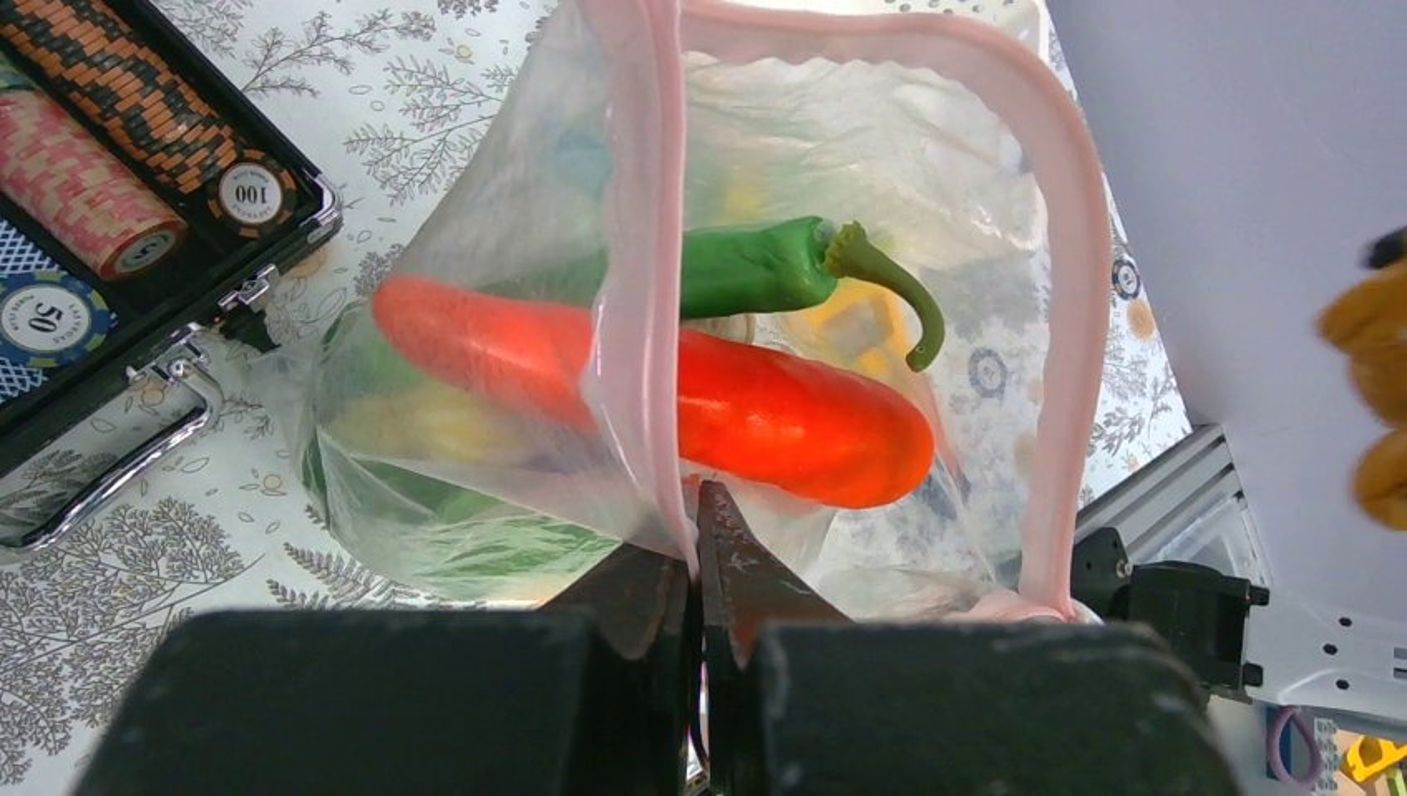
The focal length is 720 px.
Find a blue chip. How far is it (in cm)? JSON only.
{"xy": [55, 315], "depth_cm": 28.5}
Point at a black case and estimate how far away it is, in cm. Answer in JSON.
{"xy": [203, 294], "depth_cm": 30.3}
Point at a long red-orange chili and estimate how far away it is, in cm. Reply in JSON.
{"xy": [793, 423], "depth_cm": 16.9}
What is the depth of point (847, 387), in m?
0.179
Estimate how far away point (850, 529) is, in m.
0.487
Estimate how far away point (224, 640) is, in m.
0.033
